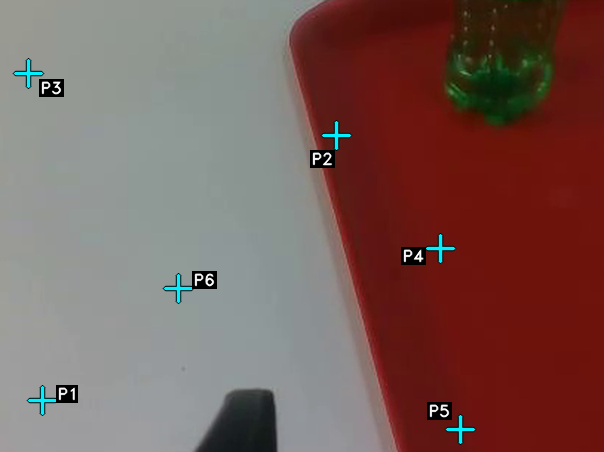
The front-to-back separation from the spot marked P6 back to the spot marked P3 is 0.108m.
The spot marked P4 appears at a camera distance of 0.483m.
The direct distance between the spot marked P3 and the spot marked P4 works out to 0.288m.
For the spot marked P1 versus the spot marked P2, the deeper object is the spot marked P2.
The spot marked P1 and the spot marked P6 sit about 0.086m from each other.
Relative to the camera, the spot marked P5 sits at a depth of 0.419m.
